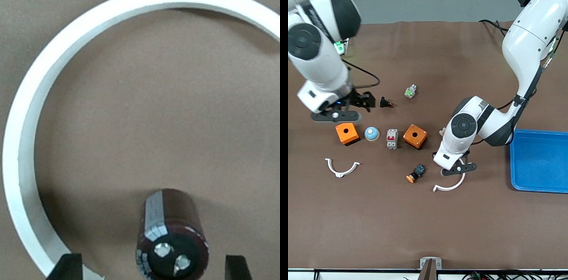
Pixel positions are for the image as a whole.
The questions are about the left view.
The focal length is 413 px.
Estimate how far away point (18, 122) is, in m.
0.174
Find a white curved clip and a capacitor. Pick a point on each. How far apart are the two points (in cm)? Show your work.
White curved clip: at (24, 112), depth ≈ 17.3 cm
Capacitor: at (173, 239), depth ≈ 16.3 cm
Offset in the image plane ≈ 8.1 cm
Depth offset = 17.3 - 16.3 = 1.0 cm
Distance = √(offset in the image plane² + depth offset²) = √(8.1² + 1.0²) = 8.2 cm
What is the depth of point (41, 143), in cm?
19.9
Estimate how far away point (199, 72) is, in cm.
19.9
